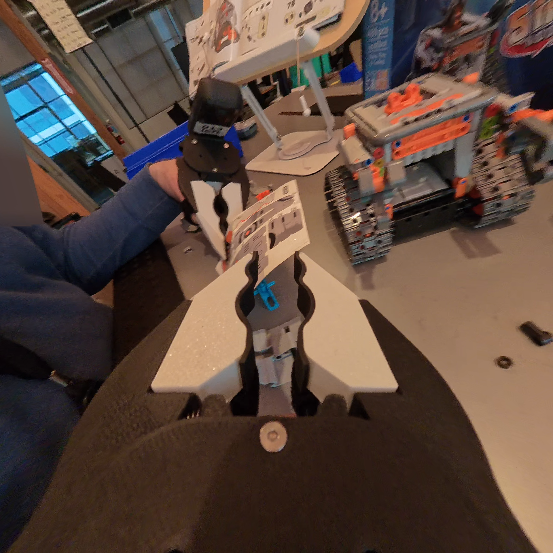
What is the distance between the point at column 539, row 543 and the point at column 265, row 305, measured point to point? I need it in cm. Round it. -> roughly 23 cm
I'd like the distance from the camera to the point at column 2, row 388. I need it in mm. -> roughly 176 mm
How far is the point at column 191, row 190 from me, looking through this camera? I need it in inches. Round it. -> roughly 11 in
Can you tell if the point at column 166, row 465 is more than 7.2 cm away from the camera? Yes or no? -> no
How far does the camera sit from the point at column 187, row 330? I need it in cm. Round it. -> roughly 8 cm
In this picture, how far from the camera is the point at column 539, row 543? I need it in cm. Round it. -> roughly 11 cm
